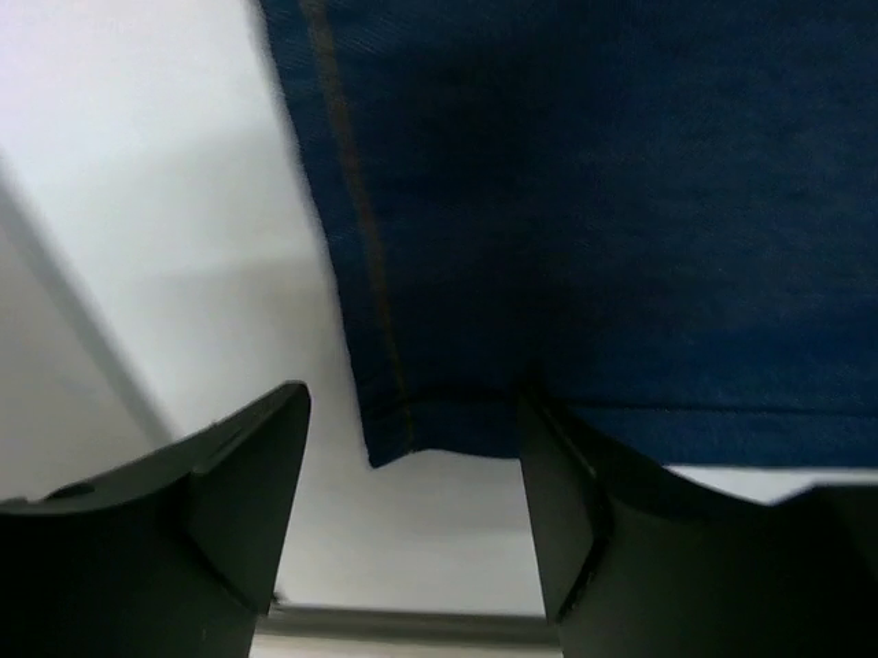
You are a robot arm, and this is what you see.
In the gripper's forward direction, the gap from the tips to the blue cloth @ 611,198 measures 0.5 inches.
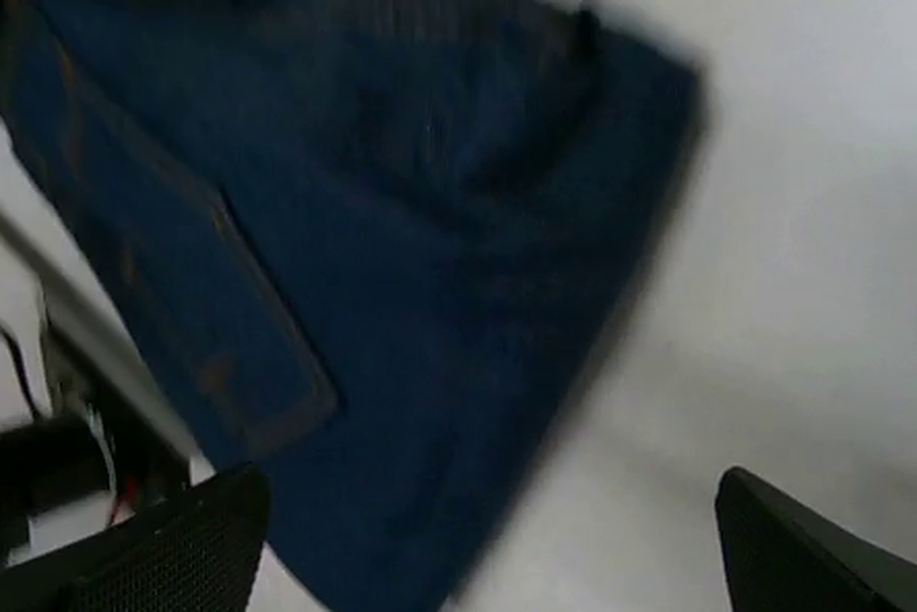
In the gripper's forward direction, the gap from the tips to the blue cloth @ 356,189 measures 3.7 inches.
